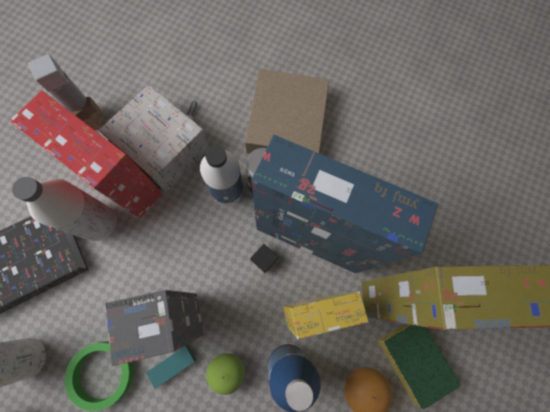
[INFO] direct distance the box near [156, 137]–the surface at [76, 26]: 36.8 centimetres.
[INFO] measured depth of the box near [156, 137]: 61.6 centimetres.
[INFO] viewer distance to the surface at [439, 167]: 70.5 centimetres.
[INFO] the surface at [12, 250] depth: 60.7 centimetres.
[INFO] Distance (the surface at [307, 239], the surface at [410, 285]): 17.2 centimetres.
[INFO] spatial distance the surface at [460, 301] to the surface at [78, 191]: 51.1 centimetres.
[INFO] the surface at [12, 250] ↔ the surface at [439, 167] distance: 77.4 centimetres.
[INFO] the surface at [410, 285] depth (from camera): 43.0 centimetres.
